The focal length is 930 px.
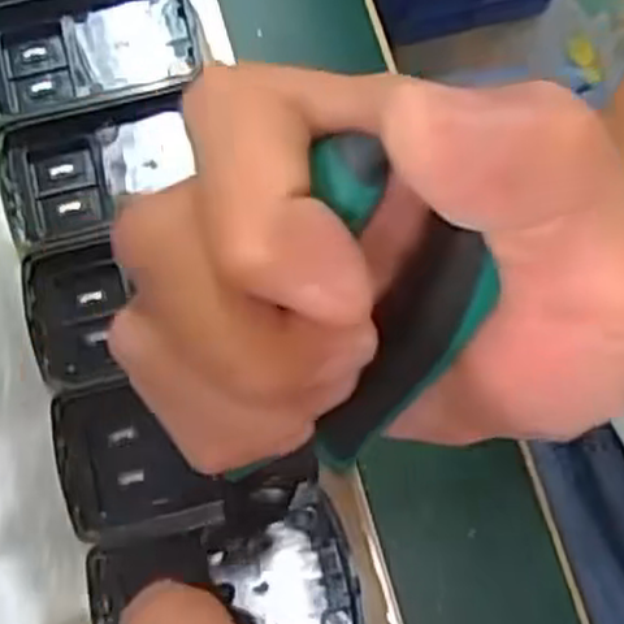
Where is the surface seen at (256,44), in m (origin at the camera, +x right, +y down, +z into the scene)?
(-0.022, -0.105, 0.361)

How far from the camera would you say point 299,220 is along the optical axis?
149mm

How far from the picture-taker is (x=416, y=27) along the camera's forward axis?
1.12 m

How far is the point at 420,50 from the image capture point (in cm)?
114.7

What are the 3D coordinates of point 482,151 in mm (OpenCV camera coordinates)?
(25, -25, 144)

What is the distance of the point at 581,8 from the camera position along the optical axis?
118.9 centimetres

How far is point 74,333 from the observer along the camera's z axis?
0.28m

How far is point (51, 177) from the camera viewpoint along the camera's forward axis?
284mm

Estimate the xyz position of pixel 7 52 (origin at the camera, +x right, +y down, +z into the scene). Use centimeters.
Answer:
(-10.2, -8.7, 29.6)

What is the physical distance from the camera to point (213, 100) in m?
0.16

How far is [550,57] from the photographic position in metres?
1.18

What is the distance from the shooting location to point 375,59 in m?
0.36
